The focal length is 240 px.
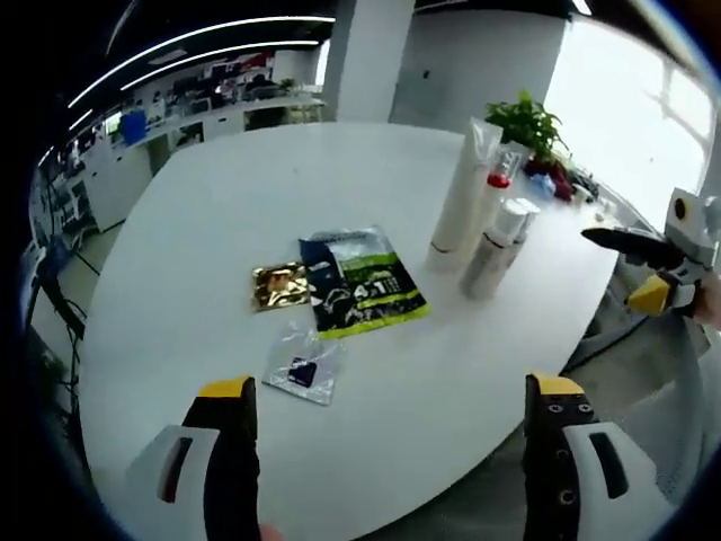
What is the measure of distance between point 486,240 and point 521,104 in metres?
0.942

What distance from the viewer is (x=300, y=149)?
1.889ft

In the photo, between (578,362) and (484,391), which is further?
(578,362)

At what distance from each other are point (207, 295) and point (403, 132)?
3.316ft

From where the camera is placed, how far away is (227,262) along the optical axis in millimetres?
254

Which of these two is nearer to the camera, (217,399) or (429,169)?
(217,399)

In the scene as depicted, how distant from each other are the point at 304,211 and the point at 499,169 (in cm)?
28.5

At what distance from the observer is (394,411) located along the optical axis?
175 mm

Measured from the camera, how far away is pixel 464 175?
209mm

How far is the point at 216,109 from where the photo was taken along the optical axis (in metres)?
1.665

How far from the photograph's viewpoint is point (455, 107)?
220.0 centimetres

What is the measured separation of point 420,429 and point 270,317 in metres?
0.174

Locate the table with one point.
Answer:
(203, 213)

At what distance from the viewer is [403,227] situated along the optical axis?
0.359 m

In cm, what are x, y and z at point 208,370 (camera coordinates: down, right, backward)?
(8.5, -16.0, -16.2)

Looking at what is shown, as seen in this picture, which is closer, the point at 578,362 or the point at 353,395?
the point at 353,395

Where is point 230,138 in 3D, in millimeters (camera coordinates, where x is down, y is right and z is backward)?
(-555, -611, -679)

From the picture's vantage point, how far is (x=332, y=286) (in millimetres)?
253
